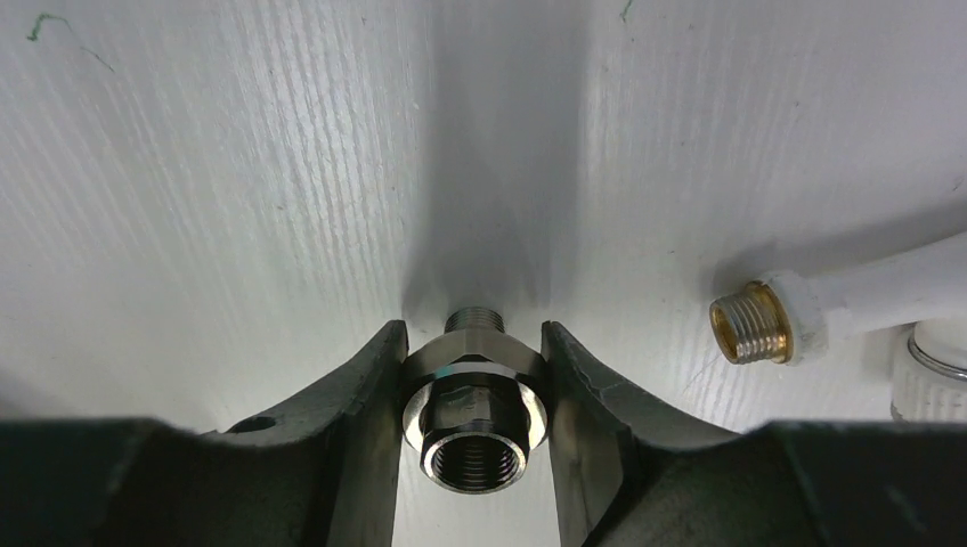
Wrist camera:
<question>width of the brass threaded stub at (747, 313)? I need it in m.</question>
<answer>0.021 meters</answer>
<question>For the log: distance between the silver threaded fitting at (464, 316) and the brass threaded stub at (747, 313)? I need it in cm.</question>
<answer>8.1 centimeters</answer>
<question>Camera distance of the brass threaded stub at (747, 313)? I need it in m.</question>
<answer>0.136 meters</answer>
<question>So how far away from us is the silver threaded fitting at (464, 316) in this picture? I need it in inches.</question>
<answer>6.0 inches</answer>
